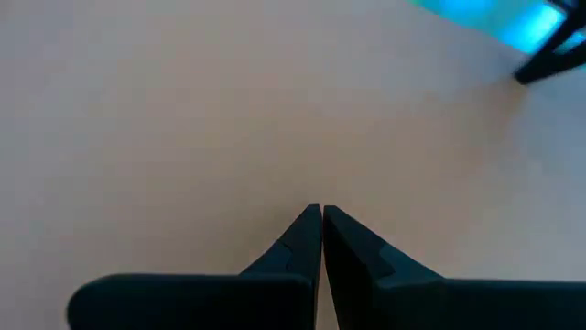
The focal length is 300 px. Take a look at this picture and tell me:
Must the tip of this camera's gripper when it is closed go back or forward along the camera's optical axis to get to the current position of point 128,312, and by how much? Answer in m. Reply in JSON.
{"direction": "back", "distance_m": 0.075}

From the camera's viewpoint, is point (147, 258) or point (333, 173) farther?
point (333, 173)

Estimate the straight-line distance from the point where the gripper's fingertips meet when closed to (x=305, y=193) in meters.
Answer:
0.012

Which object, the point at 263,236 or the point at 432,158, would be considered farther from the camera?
the point at 432,158

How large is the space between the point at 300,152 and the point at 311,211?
0.028m

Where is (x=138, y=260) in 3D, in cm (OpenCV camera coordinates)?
(-5.0, 2.9, 9.3)

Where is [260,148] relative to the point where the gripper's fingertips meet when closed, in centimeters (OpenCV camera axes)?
(-2.4, -2.6, 0.4)

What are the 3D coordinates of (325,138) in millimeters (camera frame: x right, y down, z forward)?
(12, -12, 121)

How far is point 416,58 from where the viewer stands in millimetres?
146

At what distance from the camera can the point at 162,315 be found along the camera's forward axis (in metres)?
0.035

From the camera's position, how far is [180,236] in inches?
3.87

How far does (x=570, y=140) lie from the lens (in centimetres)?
14.9

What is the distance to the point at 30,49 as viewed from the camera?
0.109m

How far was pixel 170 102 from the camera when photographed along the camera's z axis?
11.3cm

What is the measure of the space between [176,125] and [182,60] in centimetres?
3.0

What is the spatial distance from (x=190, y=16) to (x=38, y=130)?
0.073 m

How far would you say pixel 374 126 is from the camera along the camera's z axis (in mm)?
128

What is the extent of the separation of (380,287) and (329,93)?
0.092 meters

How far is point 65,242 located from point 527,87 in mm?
216

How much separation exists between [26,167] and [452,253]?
0.155 meters

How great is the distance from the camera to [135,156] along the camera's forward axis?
104 mm

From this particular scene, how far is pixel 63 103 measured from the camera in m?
0.105

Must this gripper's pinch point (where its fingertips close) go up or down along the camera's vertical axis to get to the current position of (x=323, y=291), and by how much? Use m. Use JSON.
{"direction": "down", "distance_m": 0.024}

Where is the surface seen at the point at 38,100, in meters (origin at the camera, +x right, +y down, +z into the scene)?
(-0.091, -0.024, 0.103)

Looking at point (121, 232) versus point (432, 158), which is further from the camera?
point (432, 158)
